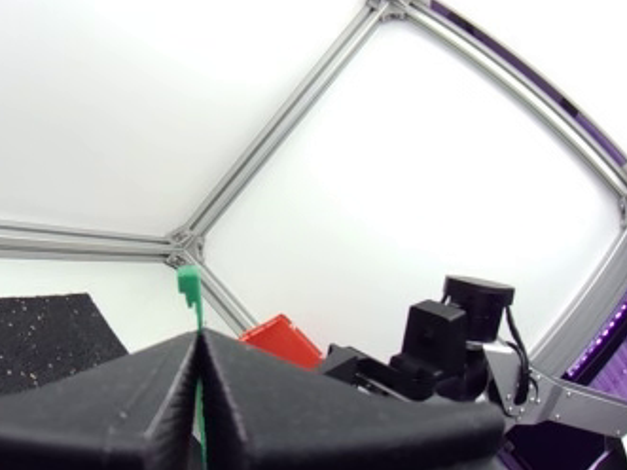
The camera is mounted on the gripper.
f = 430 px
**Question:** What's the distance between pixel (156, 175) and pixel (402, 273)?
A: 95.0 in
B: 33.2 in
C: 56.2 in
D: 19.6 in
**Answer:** D: 19.6 in

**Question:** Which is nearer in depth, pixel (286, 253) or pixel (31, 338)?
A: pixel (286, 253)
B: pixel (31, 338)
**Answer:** B: pixel (31, 338)

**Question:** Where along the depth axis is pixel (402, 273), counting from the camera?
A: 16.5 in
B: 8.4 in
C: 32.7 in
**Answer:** C: 32.7 in

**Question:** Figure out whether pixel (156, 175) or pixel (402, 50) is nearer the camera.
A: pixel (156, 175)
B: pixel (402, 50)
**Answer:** A: pixel (156, 175)

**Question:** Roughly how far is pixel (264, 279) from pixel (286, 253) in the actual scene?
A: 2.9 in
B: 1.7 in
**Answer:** A: 2.9 in

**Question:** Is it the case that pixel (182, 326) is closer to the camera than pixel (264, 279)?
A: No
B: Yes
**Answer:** B: Yes

